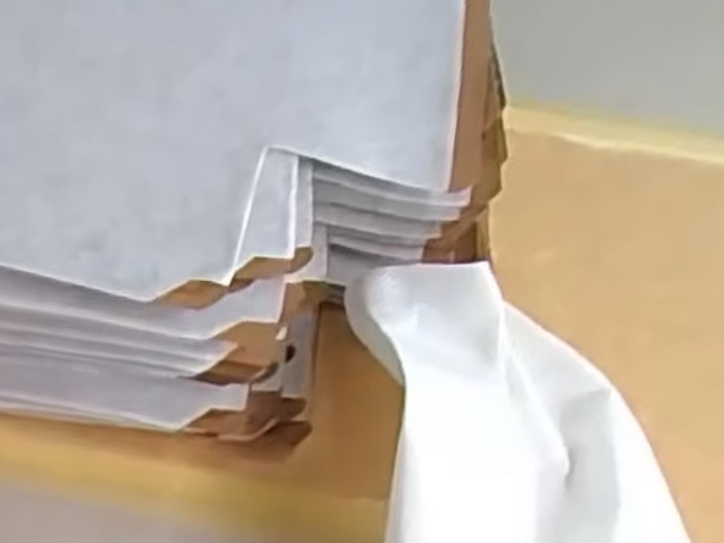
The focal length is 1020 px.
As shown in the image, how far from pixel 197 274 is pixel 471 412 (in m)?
0.08

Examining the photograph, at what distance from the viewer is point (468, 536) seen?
0.841 ft

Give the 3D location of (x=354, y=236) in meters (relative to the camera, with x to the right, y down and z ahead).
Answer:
(-0.004, -0.010, 0.306)

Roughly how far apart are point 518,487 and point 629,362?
102mm

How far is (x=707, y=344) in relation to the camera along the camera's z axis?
1.211 ft

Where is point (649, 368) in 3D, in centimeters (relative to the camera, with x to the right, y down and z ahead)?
(8.4, 2.9, 36.1)

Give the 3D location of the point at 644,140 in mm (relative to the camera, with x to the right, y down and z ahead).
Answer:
(95, -49, 409)

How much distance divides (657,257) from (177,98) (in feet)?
0.60

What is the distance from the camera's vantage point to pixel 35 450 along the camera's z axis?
0.29 m

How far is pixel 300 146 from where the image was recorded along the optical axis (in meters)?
0.27

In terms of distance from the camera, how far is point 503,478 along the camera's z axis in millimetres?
269

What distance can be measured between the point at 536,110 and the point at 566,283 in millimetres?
73

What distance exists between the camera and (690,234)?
0.39 meters

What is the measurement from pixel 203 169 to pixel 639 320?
0.560ft

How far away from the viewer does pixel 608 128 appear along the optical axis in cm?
40.7

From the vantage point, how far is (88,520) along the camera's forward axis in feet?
0.92

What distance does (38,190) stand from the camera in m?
0.25
